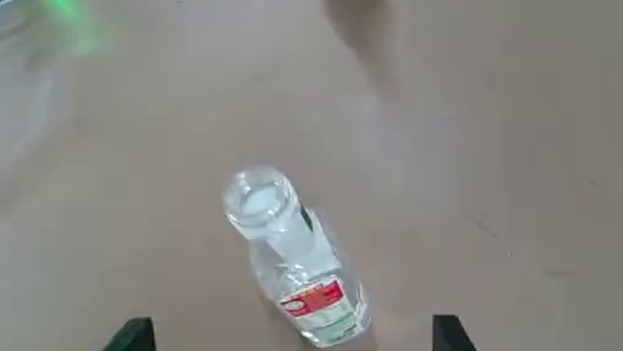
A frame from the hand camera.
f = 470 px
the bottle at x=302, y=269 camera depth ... 29.3 cm
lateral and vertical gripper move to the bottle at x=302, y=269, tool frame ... left by 0.5 cm, down by 3.4 cm
